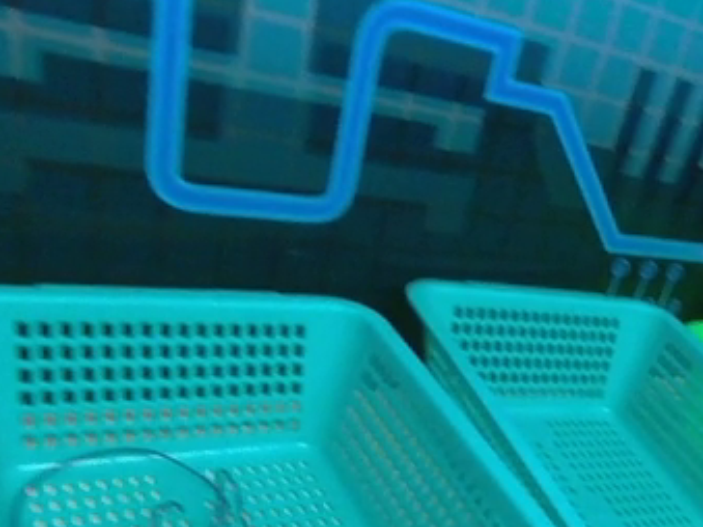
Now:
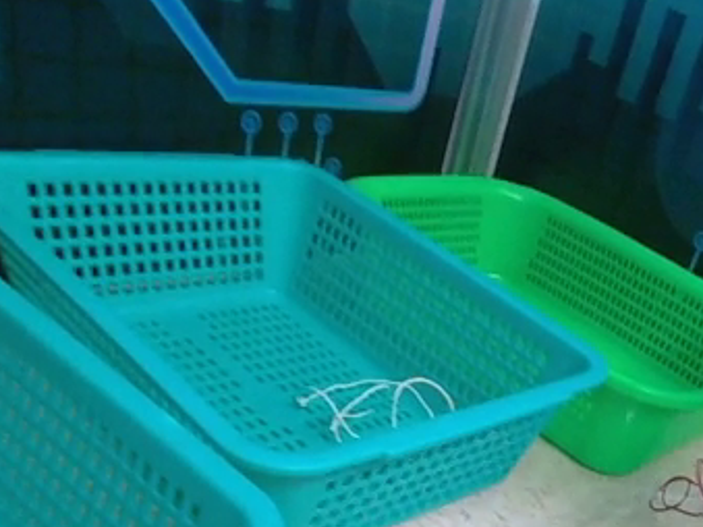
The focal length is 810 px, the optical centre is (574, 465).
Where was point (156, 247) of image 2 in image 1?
[529, 363]
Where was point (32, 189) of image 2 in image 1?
[457, 311]
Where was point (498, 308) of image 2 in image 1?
out of view
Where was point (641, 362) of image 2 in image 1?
out of view
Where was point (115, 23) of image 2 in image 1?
[545, 192]
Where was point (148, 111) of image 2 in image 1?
[548, 255]
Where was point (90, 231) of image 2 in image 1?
[487, 345]
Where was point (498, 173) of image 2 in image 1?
out of view
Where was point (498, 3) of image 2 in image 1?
out of view
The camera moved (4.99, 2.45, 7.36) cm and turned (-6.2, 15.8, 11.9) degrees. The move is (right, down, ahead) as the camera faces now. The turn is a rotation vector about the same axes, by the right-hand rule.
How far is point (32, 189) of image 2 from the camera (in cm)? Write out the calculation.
In image 1: (457, 311)
Lens distortion: too large to triangulate
Depth by eye ≈ 50.5 cm
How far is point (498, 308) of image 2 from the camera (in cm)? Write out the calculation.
In image 1: out of view, so can't triangulate
Depth by eye ≈ 55.5 cm
